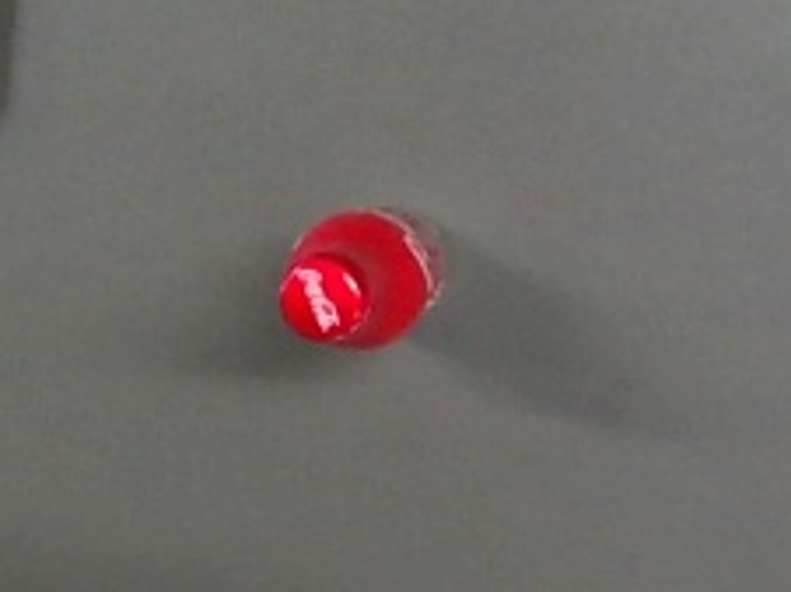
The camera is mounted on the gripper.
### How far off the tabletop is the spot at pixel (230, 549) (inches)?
It's 0.0 inches up.

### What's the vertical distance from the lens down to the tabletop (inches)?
It's 24.4 inches up.

